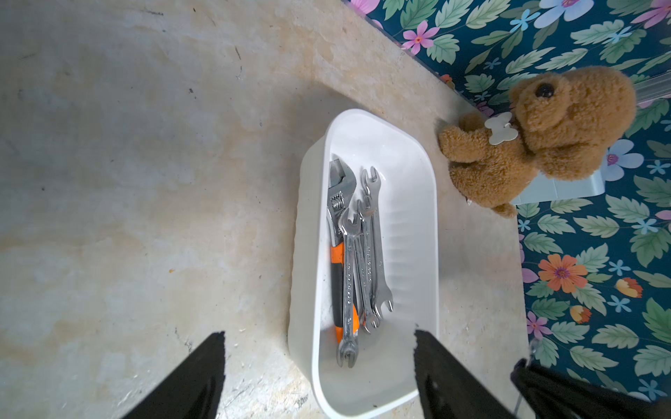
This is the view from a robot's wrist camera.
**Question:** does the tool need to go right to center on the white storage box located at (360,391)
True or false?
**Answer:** true

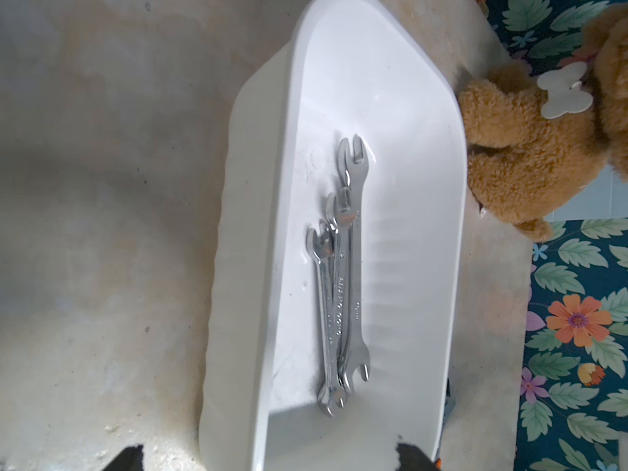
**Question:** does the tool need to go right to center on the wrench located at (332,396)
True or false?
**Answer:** true

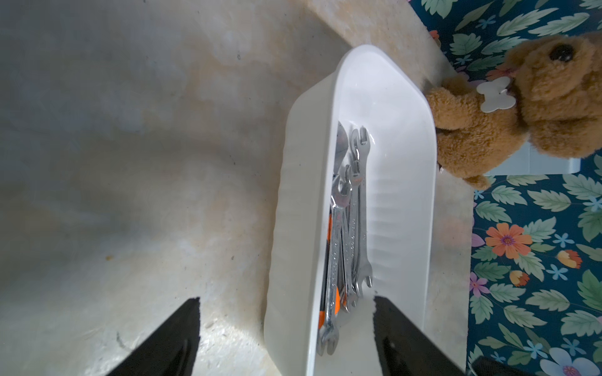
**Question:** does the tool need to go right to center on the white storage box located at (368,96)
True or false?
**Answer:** true

